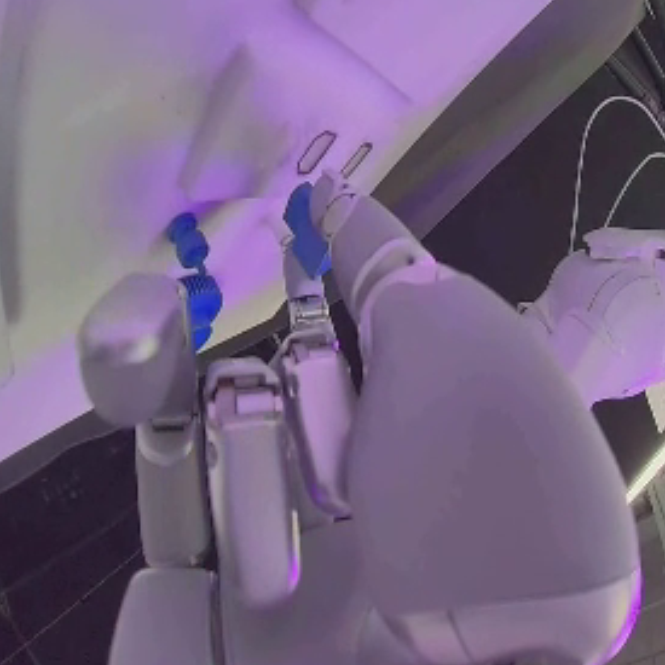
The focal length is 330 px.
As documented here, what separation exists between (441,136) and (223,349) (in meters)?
0.263

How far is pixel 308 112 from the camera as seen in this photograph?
0.409 ft

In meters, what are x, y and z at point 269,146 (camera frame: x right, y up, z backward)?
(-0.028, 0.061, -0.127)

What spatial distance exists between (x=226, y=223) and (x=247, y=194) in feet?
0.079

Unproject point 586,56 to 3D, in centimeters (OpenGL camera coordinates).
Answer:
(32.6, 30.1, -28.4)

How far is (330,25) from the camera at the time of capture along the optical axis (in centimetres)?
8.9

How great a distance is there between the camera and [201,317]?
0.180 meters

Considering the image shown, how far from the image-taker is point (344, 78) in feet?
0.394

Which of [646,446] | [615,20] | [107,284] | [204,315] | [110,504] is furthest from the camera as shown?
[646,446]

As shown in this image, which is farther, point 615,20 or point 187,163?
point 615,20

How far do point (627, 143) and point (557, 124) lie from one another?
168 millimetres

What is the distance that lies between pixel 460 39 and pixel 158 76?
14.2 centimetres

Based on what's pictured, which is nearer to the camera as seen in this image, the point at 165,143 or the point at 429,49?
the point at 165,143

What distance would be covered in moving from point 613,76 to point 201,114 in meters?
0.762

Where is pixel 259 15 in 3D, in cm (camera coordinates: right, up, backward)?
(-2.4, 7.3, -7.7)

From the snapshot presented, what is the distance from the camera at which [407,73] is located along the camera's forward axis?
136 mm

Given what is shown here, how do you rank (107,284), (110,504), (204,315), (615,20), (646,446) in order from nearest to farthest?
(107,284) → (204,315) → (615,20) → (110,504) → (646,446)

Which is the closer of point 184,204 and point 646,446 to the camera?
point 184,204

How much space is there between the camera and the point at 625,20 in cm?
25.0

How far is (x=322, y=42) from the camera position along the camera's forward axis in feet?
0.321

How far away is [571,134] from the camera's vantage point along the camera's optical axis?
491 millimetres

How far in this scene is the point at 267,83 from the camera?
0.328ft
